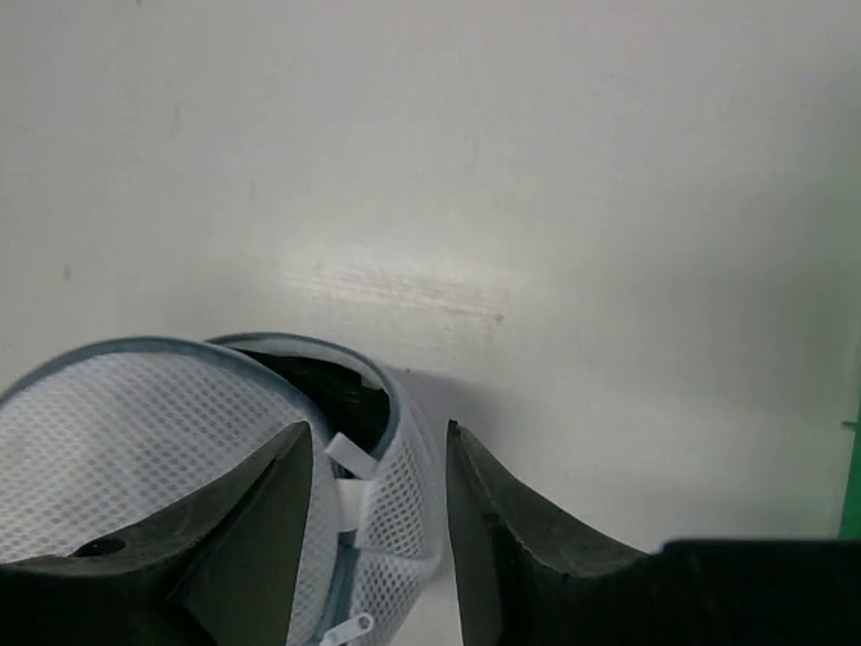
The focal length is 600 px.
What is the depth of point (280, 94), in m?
0.40
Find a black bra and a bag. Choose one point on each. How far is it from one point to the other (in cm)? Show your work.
Black bra: pixel (321, 380), depth ≈ 26.9 cm
Bag: pixel (378, 444), depth ≈ 26.1 cm
Gap across the image ≈ 3.8 cm
Depth gap = 26.9 - 26.1 = 0.8 cm
Distance = √(gap across the image² + depth gap²) = √(3.8² + 0.8²) = 3.9 cm
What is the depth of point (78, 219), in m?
0.45
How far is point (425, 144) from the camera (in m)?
0.37
